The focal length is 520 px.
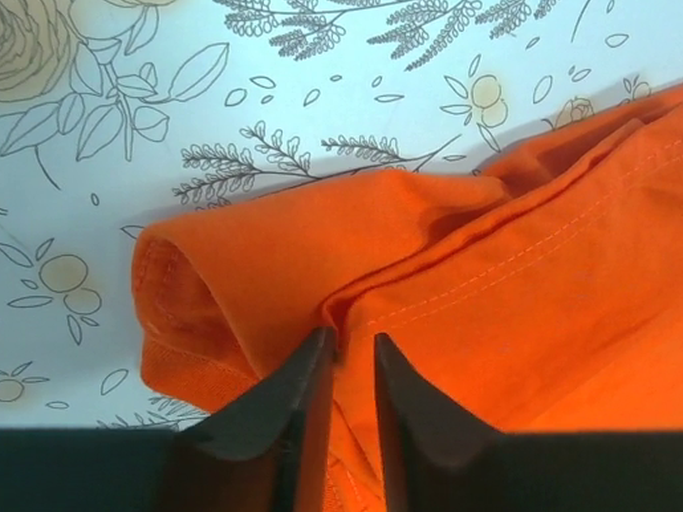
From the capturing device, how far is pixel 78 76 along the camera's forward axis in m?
0.133

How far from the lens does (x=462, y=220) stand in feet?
0.533

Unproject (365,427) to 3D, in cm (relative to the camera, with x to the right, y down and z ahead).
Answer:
(0.8, 6.0, 18.0)

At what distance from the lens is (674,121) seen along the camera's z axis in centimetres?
17.4

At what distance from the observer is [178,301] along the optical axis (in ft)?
0.494

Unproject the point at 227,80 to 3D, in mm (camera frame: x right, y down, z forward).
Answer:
(-31, -48, 144)

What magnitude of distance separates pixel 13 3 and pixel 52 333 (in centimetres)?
8.8

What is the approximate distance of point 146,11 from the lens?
132 millimetres

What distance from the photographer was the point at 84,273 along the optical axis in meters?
0.151

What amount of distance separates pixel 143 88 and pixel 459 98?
9.3 centimetres

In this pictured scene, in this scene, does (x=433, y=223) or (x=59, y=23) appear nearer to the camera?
(x=59, y=23)

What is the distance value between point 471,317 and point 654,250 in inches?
3.13

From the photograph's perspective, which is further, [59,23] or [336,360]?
[336,360]

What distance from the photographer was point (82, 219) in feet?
0.478

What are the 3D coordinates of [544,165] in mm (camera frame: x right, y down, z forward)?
(67, -30, 172)

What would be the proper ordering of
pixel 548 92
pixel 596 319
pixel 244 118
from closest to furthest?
pixel 244 118
pixel 548 92
pixel 596 319

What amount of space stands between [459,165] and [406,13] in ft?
0.163

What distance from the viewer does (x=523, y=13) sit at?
16.1 cm

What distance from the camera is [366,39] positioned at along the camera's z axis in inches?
5.92

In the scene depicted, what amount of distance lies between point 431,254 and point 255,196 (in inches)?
2.19

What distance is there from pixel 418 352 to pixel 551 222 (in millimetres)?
61

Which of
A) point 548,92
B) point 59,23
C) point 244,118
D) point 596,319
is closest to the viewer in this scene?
point 59,23

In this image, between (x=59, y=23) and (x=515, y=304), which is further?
(x=515, y=304)
